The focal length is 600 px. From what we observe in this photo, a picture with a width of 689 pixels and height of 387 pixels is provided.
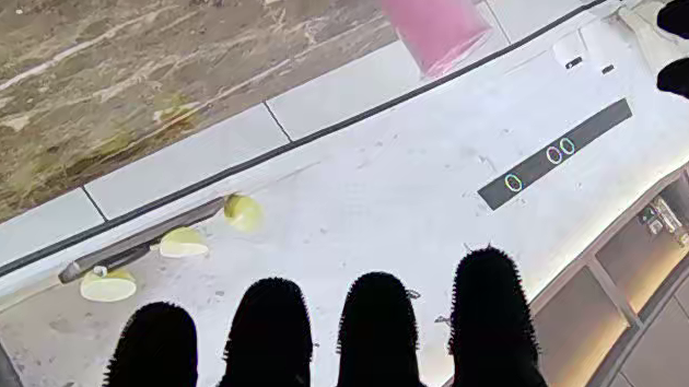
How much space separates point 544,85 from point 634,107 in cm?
18.8

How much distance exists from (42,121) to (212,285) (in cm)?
30.3

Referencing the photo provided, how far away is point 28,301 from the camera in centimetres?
54.0

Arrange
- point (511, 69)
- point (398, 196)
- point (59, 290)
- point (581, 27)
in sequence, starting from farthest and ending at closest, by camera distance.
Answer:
point (581, 27), point (511, 69), point (398, 196), point (59, 290)

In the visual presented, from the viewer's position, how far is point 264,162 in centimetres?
70.6

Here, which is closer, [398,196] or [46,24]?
[46,24]

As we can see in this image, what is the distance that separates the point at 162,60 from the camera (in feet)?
1.209

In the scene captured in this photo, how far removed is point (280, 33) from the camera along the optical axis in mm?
436

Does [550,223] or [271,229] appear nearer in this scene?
[271,229]

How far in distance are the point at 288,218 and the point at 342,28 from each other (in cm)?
25.1

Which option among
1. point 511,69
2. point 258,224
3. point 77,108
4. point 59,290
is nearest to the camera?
point 77,108

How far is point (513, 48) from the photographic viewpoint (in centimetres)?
96.5

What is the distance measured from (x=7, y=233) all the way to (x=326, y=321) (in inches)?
12.23

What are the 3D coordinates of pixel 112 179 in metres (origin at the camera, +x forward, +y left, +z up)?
(0.598, 0.222, 0.011)

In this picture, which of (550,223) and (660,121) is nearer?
(550,223)

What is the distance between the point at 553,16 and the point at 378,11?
23.86 inches

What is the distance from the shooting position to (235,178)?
2.241ft

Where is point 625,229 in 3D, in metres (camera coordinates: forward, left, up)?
(0.972, -0.472, -0.059)

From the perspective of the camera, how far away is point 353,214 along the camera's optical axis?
0.726 meters

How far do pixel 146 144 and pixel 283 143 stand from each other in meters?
0.255

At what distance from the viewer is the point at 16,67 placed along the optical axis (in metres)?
0.287

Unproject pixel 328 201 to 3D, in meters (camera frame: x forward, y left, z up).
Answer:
(0.720, 0.018, -0.011)

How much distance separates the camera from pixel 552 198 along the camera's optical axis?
861 millimetres
